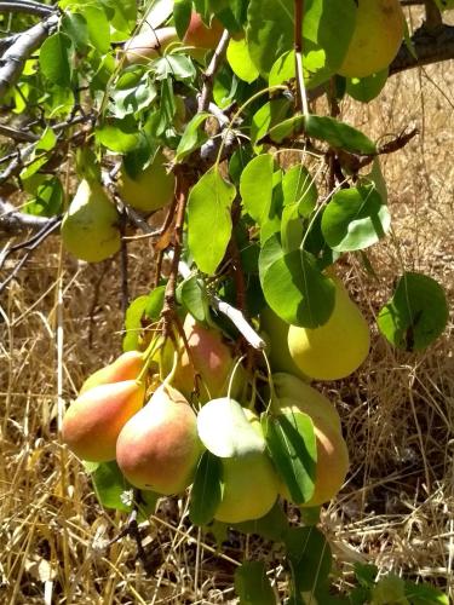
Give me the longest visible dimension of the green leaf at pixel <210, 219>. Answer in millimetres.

83 mm

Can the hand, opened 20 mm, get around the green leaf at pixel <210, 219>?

No

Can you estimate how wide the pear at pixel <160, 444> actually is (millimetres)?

63 mm

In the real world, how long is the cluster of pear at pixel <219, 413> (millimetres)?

237 mm

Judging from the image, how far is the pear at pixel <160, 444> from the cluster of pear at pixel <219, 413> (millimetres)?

51 mm

